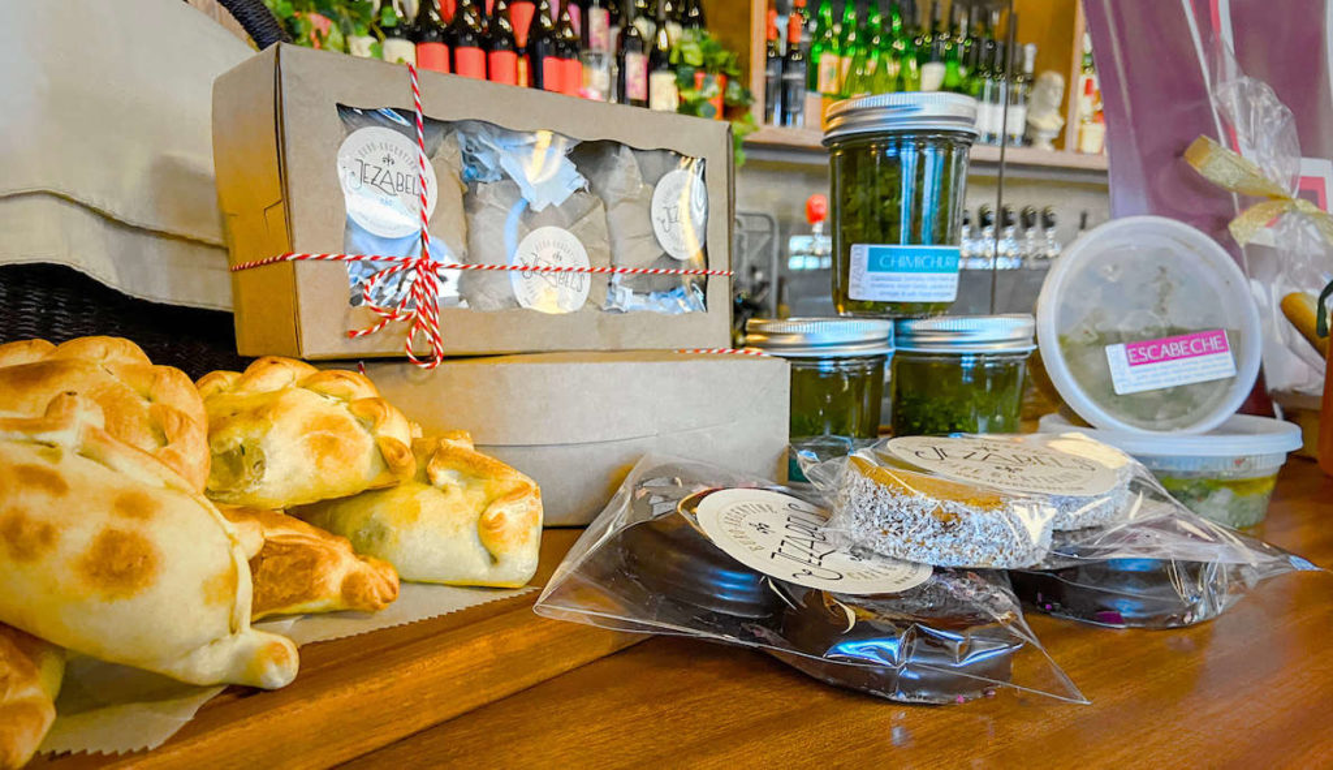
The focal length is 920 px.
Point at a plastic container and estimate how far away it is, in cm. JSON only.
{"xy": [1208, 463], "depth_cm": 42.7}
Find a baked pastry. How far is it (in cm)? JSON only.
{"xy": [905, 640], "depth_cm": 27.4}
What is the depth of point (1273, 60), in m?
0.615
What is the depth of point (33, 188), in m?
0.369
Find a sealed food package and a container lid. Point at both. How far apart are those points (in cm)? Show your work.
Sealed food package: at (792, 589), depth: about 29.1 cm
Container lid: at (1195, 443), depth: about 42.6 cm
Gap in the image plane: about 20.9 cm
Depth gap = 42.6 - 29.1 = 13.5 cm
Total distance = sqrt(gap in the image plane^2 + depth gap^2) = sqrt(20.9^2 + 13.5^2) = 24.9 cm
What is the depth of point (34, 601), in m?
0.215
